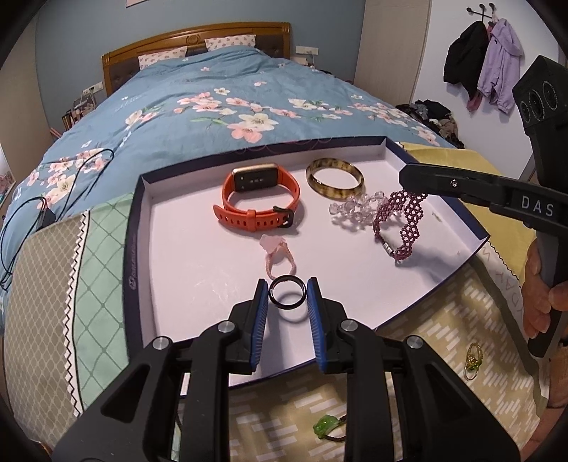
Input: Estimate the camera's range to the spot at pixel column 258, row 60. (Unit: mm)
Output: The depth of the spot at pixel column 258, row 60 is 1277 mm.
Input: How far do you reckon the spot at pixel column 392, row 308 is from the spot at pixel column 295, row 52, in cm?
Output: From the spot at pixel column 392, row 308 to the spot at pixel column 295, row 52 it is 243.6 cm.
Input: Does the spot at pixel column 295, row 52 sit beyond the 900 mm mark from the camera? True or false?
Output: True
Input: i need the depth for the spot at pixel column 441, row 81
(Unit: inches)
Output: The spot at pixel column 441, row 81 is at a depth of 43.9 in.
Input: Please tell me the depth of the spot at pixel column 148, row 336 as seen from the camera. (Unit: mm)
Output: Relative to the camera, the spot at pixel column 148, row 336 sits at a depth of 102 mm.
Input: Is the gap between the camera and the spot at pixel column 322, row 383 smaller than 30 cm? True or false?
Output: True
